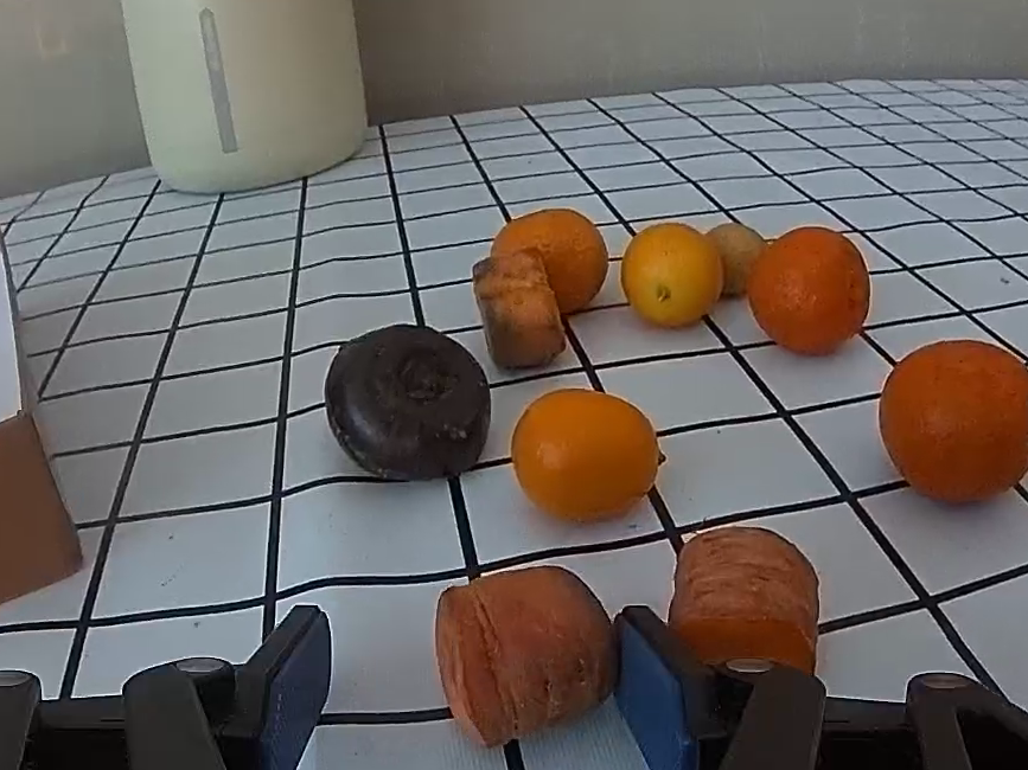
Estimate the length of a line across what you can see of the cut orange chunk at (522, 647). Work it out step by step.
Real span ≈ 2.9 cm
Endpoints: (496, 572), (551, 727)
Span in pixels = √((551 - 496)² + (727 - 572)²) = 164 px
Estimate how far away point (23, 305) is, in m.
0.374
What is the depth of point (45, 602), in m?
0.201
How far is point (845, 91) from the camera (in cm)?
56.7
